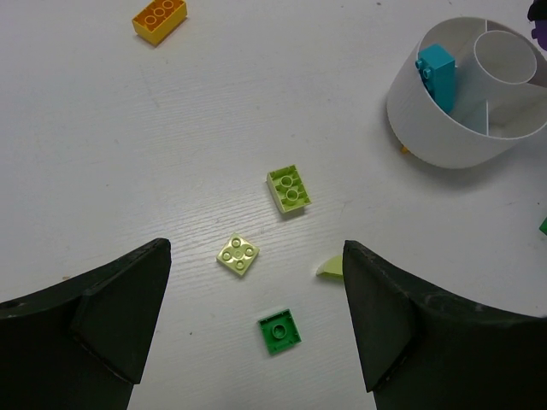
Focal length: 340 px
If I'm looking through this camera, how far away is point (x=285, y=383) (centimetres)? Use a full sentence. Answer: The distance from the camera to point (x=285, y=383) is 31.7 centimetres.
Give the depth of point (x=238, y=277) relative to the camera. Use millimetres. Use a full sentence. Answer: Measured from the camera, point (x=238, y=277) is 343 millimetres away.
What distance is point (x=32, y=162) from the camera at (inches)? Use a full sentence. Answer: In camera coordinates, point (x=32, y=162) has a depth of 14.1 inches.
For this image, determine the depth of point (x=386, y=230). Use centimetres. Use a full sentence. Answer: In camera coordinates, point (x=386, y=230) has a depth of 37.4 centimetres.
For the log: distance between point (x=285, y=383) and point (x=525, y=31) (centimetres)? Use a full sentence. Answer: As the crow flies, point (x=285, y=383) to point (x=525, y=31) is 58.6 centimetres.
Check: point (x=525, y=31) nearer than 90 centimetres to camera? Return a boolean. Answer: true
